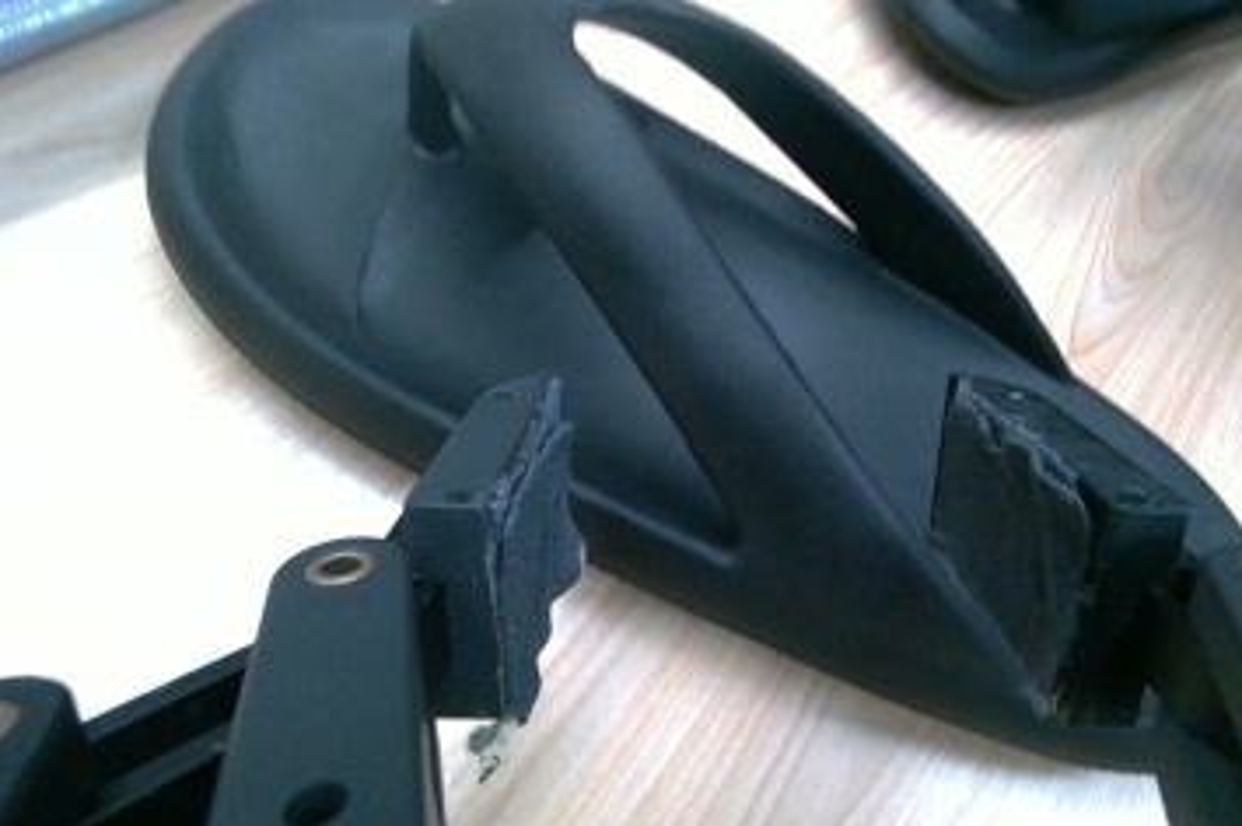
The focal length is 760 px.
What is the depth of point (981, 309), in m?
0.189
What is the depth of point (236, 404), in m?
0.160
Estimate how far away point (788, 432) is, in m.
0.134
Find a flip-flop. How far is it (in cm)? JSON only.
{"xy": [865, 481], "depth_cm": 13.6}
